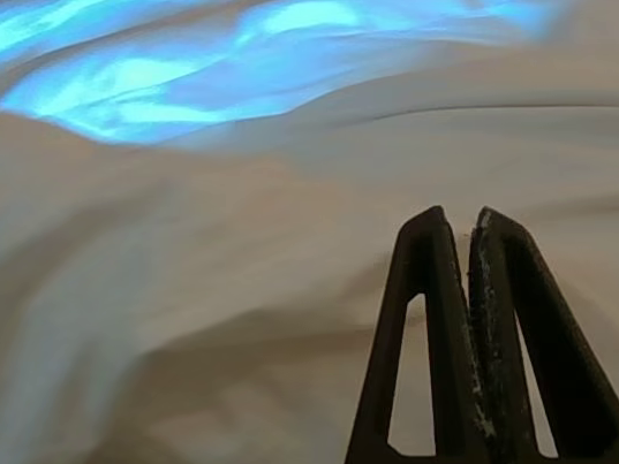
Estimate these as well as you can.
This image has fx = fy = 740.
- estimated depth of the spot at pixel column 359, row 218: 339 mm
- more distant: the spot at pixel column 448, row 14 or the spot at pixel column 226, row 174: the spot at pixel column 448, row 14
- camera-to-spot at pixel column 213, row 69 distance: 850 mm
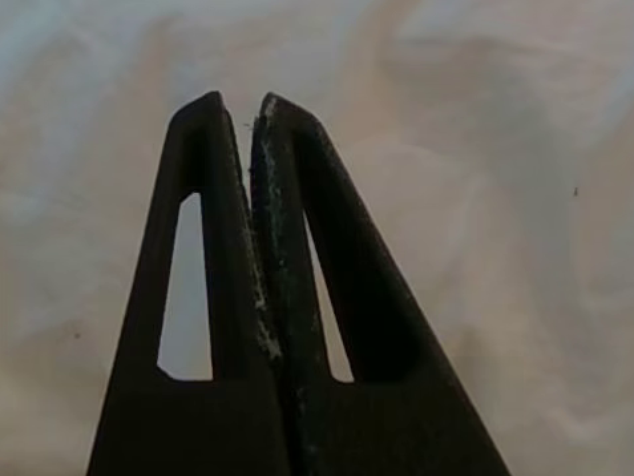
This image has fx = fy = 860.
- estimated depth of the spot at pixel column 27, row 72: 341 mm
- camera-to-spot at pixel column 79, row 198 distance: 345 mm
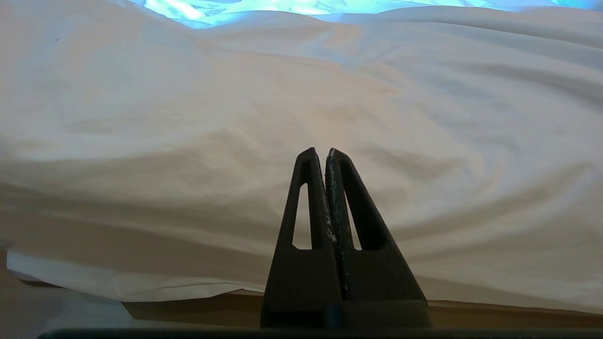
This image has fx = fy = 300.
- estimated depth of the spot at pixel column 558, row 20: 363 mm
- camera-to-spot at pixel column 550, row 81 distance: 318 mm
